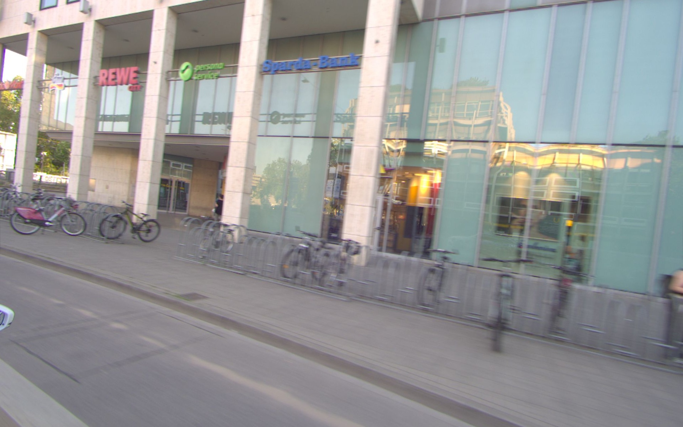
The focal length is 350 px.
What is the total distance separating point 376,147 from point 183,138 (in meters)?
13.1

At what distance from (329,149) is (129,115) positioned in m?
13.6

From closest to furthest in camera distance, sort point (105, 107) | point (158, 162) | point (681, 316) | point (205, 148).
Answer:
point (681, 316)
point (158, 162)
point (205, 148)
point (105, 107)

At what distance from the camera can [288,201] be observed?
16.1 metres

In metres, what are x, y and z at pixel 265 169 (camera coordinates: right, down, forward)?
(-3.69, -2.46, 16.72)

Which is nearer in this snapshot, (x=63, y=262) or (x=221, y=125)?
(x=63, y=262)

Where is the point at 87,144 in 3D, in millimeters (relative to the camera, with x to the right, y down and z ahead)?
(-12680, -3733, 17397)

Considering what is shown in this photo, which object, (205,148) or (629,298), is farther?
(205,148)

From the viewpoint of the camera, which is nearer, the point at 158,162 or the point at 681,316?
the point at 681,316

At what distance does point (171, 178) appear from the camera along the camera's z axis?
85.0 ft

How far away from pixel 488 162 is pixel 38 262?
12784mm

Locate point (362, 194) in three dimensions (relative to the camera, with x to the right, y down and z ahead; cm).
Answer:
(60, -88, 1109)

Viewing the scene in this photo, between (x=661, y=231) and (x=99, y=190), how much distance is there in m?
31.9

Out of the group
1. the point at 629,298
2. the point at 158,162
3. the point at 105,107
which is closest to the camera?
the point at 629,298

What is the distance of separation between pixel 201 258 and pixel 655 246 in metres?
13.2

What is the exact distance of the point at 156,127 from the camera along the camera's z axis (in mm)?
14899

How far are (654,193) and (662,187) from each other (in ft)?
0.83

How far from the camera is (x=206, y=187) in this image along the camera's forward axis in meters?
26.5

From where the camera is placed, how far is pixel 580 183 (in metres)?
45.4

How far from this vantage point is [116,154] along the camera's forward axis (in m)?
25.6

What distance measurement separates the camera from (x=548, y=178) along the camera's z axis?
1836 inches

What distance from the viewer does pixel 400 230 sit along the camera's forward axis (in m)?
16.8

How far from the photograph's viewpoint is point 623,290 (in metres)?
11.0
